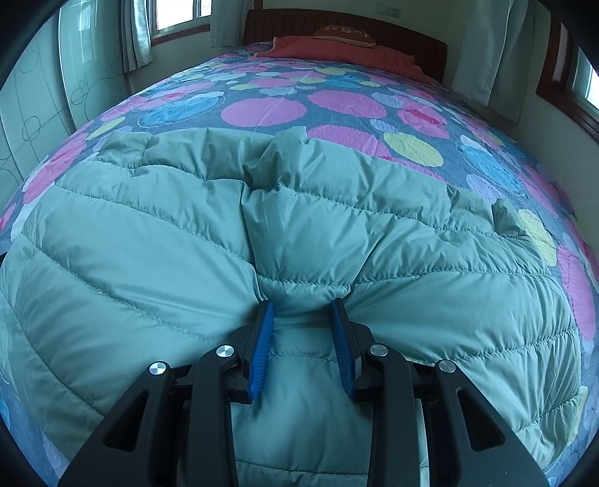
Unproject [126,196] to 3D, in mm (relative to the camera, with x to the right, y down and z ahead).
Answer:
(-108, -34, 107)

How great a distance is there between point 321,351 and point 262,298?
42 mm

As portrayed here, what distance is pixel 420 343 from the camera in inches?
3.70

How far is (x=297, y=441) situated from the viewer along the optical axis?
6.8 cm

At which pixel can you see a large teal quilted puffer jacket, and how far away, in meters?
[149, 244], 0.098 meters

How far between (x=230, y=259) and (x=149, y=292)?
46 millimetres

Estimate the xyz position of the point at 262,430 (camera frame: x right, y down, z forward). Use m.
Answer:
(-0.016, 0.071, 0.071)

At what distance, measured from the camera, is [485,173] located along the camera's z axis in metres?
0.284

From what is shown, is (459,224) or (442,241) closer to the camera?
(442,241)

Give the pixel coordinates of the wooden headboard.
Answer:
[393, 33]

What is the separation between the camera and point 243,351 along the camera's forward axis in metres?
0.077

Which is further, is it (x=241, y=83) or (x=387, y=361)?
(x=241, y=83)

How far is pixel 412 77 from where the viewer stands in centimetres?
88.7

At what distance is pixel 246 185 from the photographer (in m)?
0.138

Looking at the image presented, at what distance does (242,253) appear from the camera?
0.403 feet

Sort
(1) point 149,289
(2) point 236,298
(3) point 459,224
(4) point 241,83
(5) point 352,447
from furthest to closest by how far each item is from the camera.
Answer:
(4) point 241,83 > (3) point 459,224 > (2) point 236,298 > (1) point 149,289 > (5) point 352,447

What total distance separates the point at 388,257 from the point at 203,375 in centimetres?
11.0

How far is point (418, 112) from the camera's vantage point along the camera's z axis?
0.412 m

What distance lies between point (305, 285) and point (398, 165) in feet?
0.389
